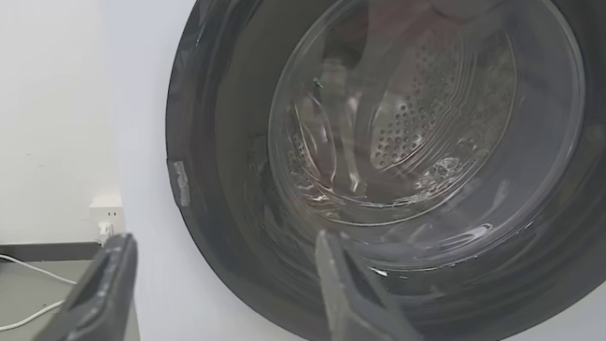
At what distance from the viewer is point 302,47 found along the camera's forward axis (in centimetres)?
45.1

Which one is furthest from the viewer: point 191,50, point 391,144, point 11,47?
point 11,47

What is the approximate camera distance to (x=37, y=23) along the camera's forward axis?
93.7 cm

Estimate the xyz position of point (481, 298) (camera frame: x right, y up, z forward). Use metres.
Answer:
(0.196, -0.143, 0.527)

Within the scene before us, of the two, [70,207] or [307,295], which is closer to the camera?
[307,295]

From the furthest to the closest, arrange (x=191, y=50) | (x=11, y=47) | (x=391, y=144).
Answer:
(x=11, y=47)
(x=391, y=144)
(x=191, y=50)

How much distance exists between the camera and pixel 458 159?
549 millimetres

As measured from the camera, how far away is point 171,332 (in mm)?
537

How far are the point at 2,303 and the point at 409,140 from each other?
3.223 ft

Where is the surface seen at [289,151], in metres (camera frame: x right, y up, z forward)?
(-0.015, 0.019, 0.495)

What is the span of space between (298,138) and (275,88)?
68 mm

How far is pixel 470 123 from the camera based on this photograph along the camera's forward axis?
1.753 ft

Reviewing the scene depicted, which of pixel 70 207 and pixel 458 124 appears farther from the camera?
pixel 70 207

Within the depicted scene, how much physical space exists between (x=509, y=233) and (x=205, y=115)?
35.1 centimetres

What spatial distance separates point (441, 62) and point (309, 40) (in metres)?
0.144

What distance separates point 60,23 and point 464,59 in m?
0.833

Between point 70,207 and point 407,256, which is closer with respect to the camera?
point 407,256

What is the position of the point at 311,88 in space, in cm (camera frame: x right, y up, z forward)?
(0.7, 8.4, 48.9)

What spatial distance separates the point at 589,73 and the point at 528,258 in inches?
7.64

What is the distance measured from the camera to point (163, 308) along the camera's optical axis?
52.3 centimetres

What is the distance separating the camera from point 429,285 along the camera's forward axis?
53.1 cm

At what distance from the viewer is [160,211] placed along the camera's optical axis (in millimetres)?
477

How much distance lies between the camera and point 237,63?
0.425 m
